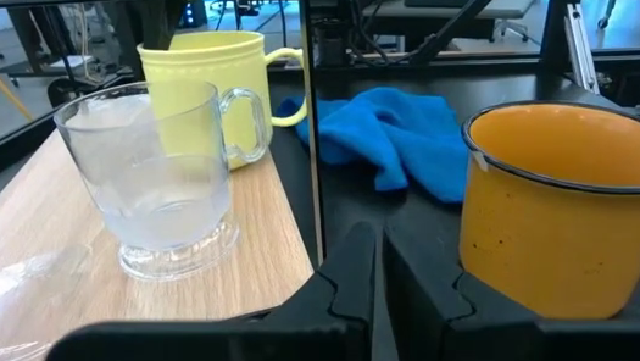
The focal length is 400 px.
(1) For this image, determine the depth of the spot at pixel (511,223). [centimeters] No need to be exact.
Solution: Roughly 20 centimetres
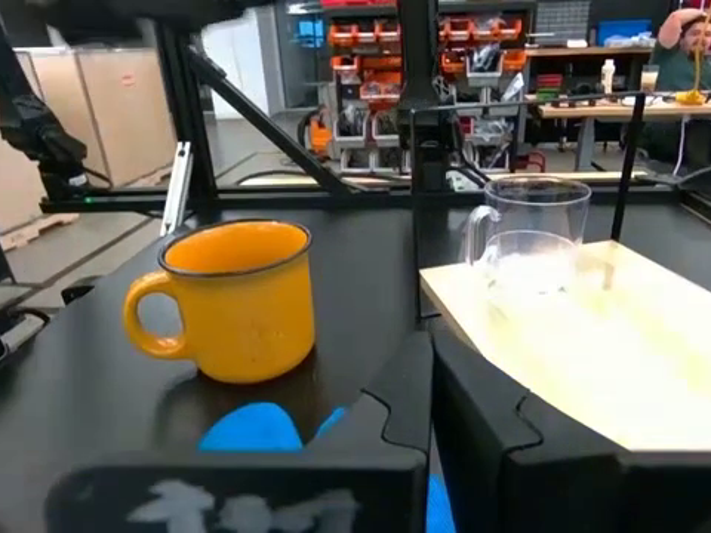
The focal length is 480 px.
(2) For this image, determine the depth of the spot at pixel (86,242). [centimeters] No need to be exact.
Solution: Roughly 301 centimetres
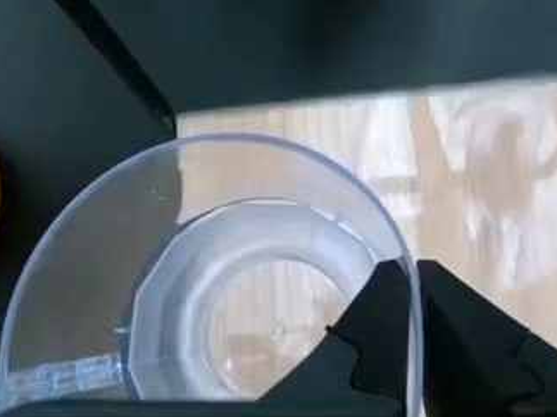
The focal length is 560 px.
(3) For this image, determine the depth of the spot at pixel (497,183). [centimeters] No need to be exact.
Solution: Roughly 22 centimetres
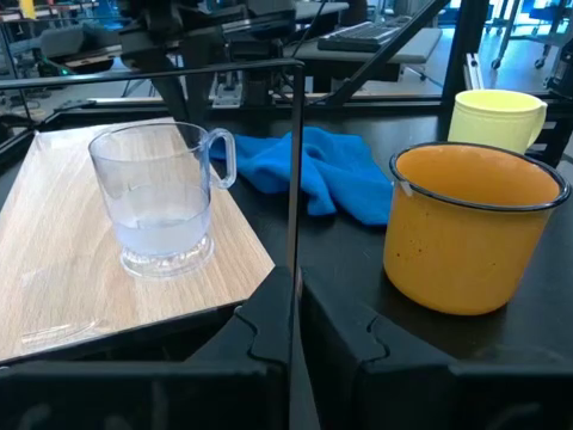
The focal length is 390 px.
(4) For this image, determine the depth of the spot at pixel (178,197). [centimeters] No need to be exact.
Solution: Roughly 24 centimetres
